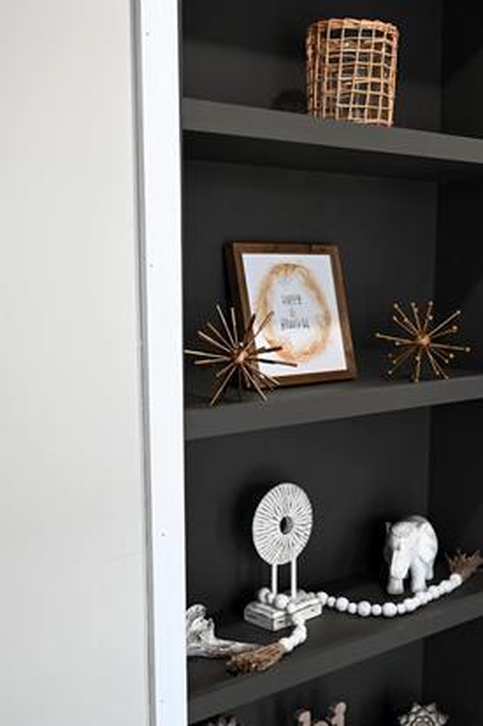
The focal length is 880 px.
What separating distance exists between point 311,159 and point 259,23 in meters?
0.30

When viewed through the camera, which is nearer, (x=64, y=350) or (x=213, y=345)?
(x=64, y=350)

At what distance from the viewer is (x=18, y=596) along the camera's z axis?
1108 mm

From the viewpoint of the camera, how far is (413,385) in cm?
154

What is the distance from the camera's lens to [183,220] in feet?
5.14

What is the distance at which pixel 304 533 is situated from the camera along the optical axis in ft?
5.42

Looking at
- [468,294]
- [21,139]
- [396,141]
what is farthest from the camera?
[468,294]

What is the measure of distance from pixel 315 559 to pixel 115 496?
73 centimetres

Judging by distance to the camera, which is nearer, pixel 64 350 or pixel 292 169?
pixel 64 350

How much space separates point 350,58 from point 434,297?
0.64 m

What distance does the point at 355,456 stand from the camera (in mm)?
1856

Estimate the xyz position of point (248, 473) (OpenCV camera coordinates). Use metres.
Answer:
(0.01, 0.21, 1.67)

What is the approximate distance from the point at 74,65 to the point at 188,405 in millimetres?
488

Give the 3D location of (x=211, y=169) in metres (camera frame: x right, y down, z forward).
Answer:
(-0.05, -0.33, 1.58)

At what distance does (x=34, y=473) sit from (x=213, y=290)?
1.94 feet

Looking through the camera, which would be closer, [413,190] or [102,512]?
[102,512]

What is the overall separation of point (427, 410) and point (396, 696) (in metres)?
0.67

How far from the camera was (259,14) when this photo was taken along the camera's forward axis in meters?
1.64

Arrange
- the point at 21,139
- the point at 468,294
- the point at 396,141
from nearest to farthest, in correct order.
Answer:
the point at 21,139, the point at 396,141, the point at 468,294

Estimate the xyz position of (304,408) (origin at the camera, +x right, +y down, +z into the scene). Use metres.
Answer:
(0.10, 0.07, 1.38)

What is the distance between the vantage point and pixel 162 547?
48.2 inches

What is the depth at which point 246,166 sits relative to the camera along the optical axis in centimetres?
163

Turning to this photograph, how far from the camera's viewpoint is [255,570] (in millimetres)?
1691
